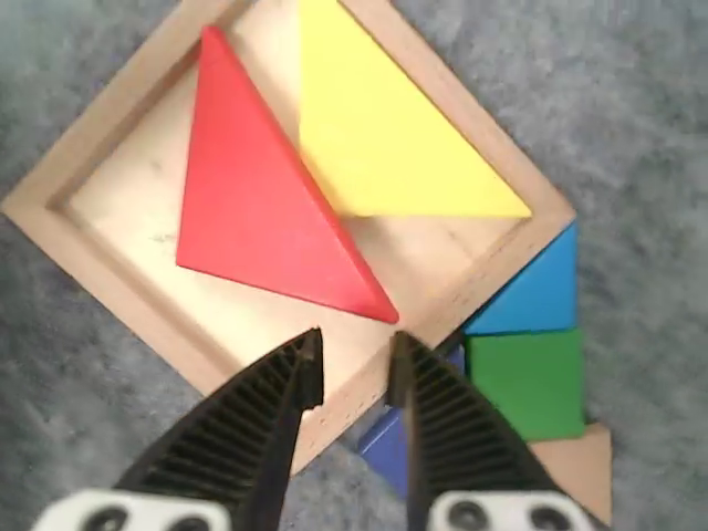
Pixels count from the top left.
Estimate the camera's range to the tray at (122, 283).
15.2 centimetres

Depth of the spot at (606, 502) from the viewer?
16.7 centimetres

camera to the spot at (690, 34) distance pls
15.0 centimetres

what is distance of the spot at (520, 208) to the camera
14.9 centimetres

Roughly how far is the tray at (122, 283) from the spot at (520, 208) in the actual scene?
12.1 centimetres

